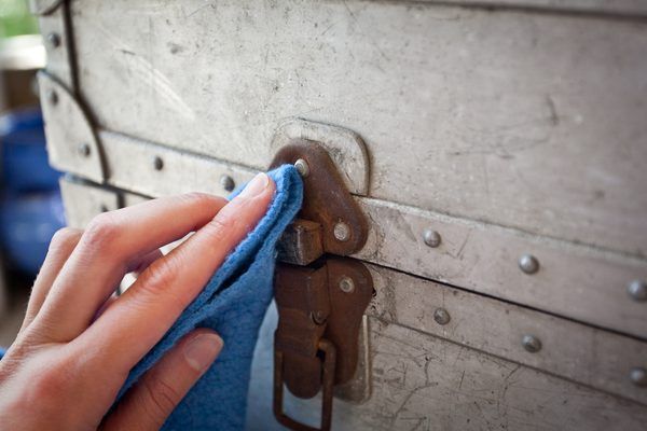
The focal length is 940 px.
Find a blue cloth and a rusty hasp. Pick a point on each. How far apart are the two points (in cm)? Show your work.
Blue cloth: pixel (230, 318), depth ≈ 41.9 cm
Rusty hasp: pixel (326, 198), depth ≈ 41.0 cm
Offset in the image plane ≈ 6.9 cm
Depth offset = 41.9 - 41.0 = 0.9 cm
Distance = √(offset in the image plane² + depth offset²) = √(6.9² + 0.9²) = 7.0 cm
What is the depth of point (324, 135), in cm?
40.3
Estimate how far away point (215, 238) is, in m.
0.393
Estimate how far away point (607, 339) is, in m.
0.360
